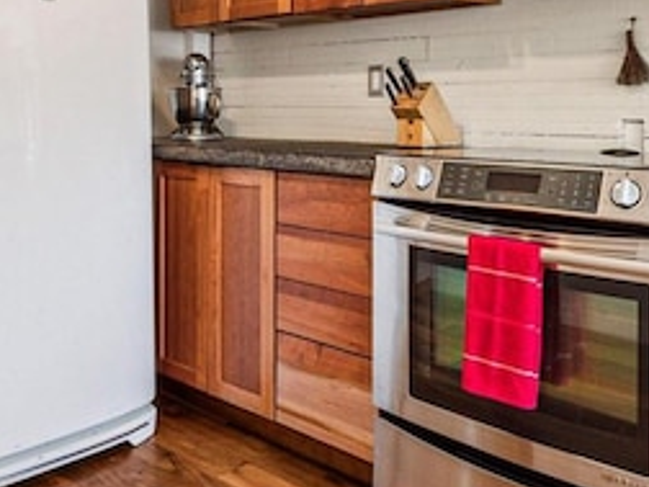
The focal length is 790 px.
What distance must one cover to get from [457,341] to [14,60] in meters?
1.41

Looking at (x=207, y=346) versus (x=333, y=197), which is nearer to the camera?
(x=333, y=197)

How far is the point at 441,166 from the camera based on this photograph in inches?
78.1

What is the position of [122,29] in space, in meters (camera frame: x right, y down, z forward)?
(-0.64, -0.67, 2.37)

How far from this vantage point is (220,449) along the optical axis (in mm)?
2643

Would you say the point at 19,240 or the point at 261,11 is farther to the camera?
the point at 261,11

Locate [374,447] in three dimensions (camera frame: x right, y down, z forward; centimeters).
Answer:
(12, 53, 225)

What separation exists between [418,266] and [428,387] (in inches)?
11.8

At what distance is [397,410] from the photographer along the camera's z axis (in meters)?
2.15

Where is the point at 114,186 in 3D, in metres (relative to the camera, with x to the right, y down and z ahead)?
(-0.67, -0.18, 2.43)

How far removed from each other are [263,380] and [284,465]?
0.85 ft

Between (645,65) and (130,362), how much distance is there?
177 cm

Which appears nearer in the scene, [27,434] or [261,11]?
[27,434]

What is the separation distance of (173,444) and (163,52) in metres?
1.63

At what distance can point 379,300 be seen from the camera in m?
2.14

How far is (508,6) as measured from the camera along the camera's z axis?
248 cm

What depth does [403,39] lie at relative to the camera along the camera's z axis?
9.09 ft

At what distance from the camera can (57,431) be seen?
2.38 m

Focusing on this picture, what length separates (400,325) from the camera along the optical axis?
2.11 metres

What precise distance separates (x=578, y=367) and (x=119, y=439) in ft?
4.82

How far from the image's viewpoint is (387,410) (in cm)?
218
